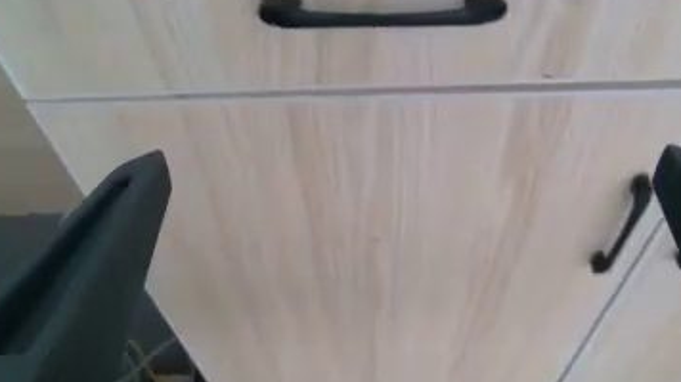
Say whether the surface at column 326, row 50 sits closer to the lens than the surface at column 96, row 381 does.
No.
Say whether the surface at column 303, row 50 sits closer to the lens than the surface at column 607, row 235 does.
Yes.
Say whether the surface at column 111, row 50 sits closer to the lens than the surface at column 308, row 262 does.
Yes.
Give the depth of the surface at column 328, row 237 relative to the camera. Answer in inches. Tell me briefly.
Maybe 21.6 in.
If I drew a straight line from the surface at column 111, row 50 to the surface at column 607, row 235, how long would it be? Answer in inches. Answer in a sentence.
They're about 16.9 in apart.
